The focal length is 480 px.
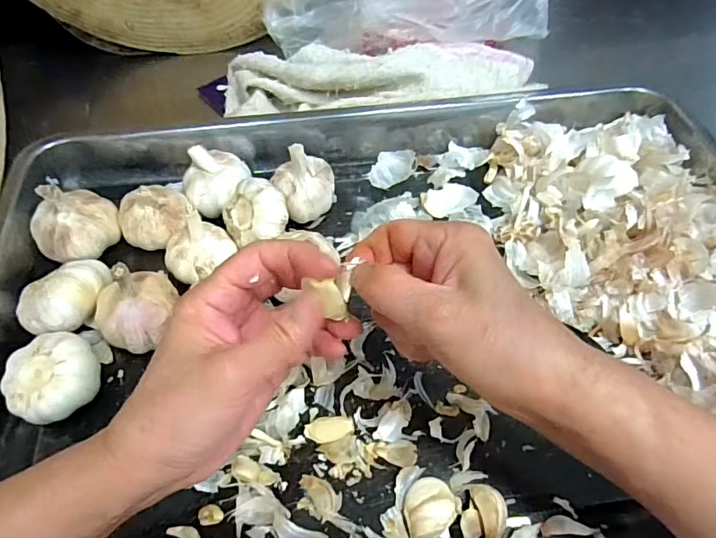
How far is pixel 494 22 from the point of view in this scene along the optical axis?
513 millimetres

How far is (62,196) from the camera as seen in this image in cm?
35.8

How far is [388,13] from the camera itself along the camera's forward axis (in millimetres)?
484

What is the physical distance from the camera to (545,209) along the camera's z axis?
0.407 metres

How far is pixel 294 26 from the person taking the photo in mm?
543

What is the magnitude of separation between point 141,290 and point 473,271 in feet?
0.759

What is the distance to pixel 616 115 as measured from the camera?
47.0 cm

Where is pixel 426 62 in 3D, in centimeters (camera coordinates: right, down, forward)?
(6.5, -19.6, 46.7)

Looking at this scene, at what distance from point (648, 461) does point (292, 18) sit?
0.536 metres

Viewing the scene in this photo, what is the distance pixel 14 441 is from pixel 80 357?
0.073 meters

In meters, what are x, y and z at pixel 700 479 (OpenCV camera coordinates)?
(0.137, 0.084, 0.188)

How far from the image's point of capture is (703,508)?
19.1cm

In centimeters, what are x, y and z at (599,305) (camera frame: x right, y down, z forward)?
(18.1, 2.8, 35.8)

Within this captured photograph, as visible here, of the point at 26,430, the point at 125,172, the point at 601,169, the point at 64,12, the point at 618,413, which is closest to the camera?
the point at 618,413

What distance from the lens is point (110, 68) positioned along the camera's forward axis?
59.4 cm

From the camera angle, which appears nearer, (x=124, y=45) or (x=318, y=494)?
(x=318, y=494)

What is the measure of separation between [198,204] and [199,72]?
28.8 cm

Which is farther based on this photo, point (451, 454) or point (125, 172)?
point (125, 172)

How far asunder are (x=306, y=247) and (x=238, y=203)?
7.04 inches

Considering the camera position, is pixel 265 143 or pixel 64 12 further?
pixel 64 12

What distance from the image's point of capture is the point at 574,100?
1.651 ft

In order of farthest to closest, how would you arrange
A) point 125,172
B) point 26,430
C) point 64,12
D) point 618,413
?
point 64,12
point 125,172
point 26,430
point 618,413

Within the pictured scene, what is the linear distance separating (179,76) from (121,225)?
294 millimetres
